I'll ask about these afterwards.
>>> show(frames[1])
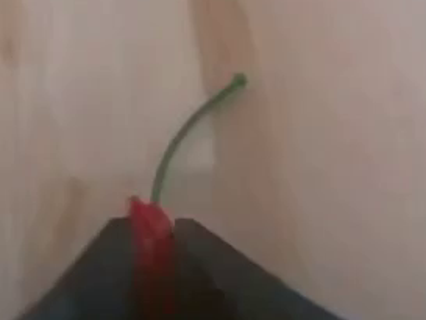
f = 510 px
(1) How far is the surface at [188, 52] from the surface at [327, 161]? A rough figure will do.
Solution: ~4 cm.
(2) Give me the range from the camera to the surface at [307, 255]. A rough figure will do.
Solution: ~12 cm.
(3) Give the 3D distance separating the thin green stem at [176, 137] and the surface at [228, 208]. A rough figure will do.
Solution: ~2 cm.
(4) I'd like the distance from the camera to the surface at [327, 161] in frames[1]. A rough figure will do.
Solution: ~13 cm.
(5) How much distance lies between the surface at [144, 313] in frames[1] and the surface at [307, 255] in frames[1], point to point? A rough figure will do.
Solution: ~4 cm.
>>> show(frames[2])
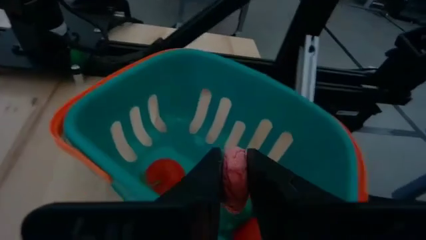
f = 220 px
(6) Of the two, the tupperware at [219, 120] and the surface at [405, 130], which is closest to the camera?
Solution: The tupperware at [219, 120].
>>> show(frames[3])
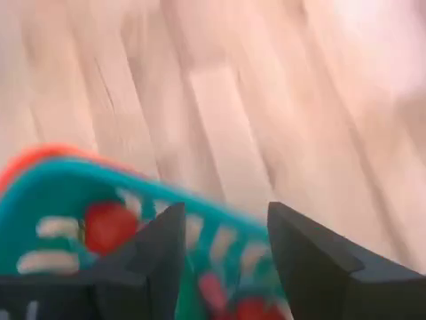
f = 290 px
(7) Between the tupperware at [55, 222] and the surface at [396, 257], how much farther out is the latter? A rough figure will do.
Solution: ~4 cm.
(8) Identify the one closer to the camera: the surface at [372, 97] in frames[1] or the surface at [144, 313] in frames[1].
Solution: The surface at [144, 313] in frames[1].
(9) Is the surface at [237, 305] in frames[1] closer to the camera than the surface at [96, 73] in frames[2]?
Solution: Yes.
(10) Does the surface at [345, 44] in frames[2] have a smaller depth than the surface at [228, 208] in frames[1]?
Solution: No.
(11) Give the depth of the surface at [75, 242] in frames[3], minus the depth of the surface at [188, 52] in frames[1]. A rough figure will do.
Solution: 9 cm.
